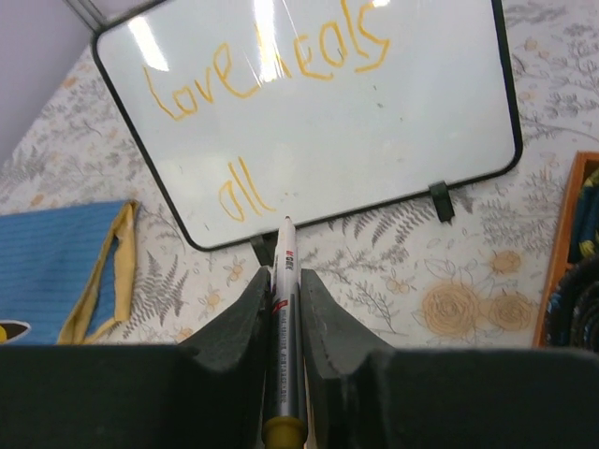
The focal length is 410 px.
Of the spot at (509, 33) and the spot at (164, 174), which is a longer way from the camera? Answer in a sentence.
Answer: Between the spot at (509, 33) and the spot at (164, 174), the more distant from the lens is the spot at (509, 33).
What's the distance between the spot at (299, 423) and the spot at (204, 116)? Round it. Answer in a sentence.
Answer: Measured point to point, the spot at (299, 423) and the spot at (204, 116) are 29 cm apart.
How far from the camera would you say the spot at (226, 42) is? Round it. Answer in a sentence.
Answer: From the look of it, the spot at (226, 42) is 31 cm from the camera.
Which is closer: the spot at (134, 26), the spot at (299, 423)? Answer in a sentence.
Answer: Looking at the spot at (134, 26) and the spot at (299, 423), what sits nearer the lens is the spot at (299, 423).
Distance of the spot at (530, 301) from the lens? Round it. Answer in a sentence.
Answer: In this image, the depth of the spot at (530, 301) is roughly 29 cm.
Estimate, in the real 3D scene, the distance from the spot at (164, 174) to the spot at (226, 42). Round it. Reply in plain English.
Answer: Straight-line distance, the spot at (164, 174) to the spot at (226, 42): 13 cm.
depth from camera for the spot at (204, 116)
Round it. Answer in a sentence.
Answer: The z-distance from the camera to the spot at (204, 116) is 33 cm.
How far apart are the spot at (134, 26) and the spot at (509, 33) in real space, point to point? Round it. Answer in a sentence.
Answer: Between the spot at (134, 26) and the spot at (509, 33), the distance is 37 cm.
